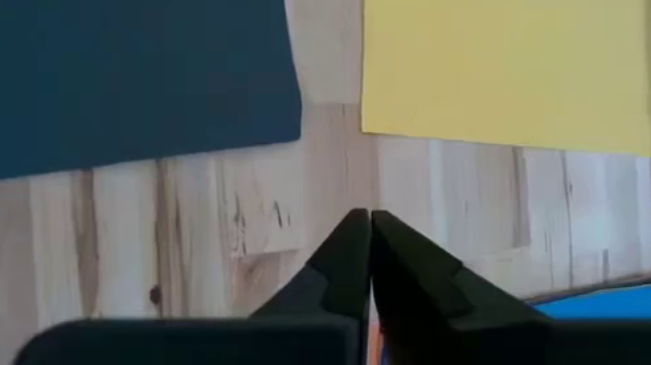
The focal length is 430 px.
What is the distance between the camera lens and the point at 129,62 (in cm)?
21.0

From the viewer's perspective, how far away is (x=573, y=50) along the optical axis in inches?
13.27

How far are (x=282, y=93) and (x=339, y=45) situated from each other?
0.048m

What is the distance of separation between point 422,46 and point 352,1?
56 millimetres

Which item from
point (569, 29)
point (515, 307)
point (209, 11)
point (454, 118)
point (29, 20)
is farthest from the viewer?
point (569, 29)

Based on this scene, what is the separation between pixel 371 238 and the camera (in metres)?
0.089

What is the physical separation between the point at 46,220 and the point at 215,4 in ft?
0.441

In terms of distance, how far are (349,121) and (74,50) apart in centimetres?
14.7

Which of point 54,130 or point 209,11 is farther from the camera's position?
point 209,11

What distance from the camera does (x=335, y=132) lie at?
25.5 cm

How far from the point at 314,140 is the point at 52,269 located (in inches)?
5.67

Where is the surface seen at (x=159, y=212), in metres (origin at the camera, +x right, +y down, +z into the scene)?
(-0.083, 0.015, 0.217)

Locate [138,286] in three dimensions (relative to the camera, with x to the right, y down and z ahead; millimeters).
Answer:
(-92, 51, 214)

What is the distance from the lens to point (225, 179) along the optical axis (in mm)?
230

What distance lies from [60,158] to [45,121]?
0.71 inches

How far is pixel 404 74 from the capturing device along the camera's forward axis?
0.273 meters

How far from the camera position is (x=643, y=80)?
1.223 ft

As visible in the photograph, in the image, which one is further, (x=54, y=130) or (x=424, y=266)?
(x=54, y=130)

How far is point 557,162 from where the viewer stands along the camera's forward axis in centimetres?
33.0

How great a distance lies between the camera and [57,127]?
0.652 feet

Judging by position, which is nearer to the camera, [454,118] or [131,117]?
[131,117]

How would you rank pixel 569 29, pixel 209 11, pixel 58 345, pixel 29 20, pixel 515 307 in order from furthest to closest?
pixel 569 29, pixel 209 11, pixel 29 20, pixel 515 307, pixel 58 345

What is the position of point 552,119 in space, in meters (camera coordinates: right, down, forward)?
(0.176, -0.049, 0.327)
